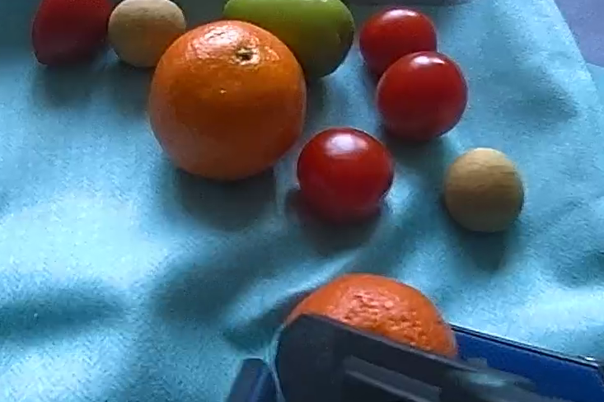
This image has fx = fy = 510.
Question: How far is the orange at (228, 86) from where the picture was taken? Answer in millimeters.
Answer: 117 mm

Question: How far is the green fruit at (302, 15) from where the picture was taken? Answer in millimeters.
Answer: 149 mm

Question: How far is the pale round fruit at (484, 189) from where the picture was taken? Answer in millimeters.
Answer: 153 mm

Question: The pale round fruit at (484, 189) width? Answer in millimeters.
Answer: 26 mm

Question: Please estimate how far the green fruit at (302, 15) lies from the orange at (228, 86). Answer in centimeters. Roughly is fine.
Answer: 5 cm

